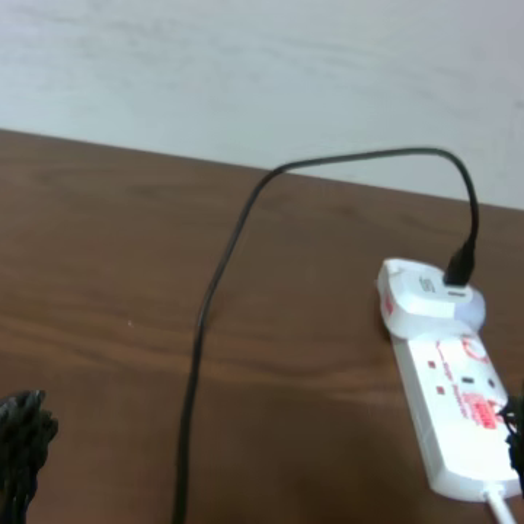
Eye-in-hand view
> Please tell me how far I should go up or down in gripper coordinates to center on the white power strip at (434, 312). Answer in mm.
You'd move 98 mm down.
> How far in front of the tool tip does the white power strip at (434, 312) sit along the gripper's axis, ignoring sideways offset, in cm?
Something like 21.2 cm.
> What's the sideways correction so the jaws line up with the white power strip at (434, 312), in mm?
Just about 113 mm right.
